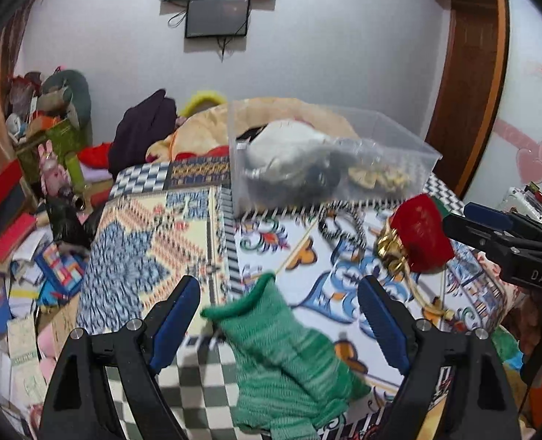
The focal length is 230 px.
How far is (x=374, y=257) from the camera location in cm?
19.1

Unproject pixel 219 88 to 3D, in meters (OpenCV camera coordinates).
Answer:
(-0.359, -0.892, 1.324)

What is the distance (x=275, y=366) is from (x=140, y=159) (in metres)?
0.762

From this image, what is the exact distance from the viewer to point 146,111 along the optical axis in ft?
2.360

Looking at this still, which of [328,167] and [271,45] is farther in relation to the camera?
[271,45]

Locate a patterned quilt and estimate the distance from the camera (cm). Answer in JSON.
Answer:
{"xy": [161, 245], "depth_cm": 19.1}

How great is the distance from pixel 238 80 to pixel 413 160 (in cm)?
146.3

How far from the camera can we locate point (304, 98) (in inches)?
59.18

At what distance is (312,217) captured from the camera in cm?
22.7

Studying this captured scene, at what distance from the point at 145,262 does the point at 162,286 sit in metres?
0.032

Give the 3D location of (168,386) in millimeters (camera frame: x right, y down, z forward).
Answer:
(-65, 104, 102)

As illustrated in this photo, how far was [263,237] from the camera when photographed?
0.205 metres

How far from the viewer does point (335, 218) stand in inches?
9.00

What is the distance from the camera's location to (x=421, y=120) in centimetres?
181.0

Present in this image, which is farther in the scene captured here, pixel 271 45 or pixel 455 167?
pixel 455 167

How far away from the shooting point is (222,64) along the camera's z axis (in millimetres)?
1214

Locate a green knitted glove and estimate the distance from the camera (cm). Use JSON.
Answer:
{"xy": [287, 363], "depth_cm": 9.8}

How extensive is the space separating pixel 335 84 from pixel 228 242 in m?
1.727
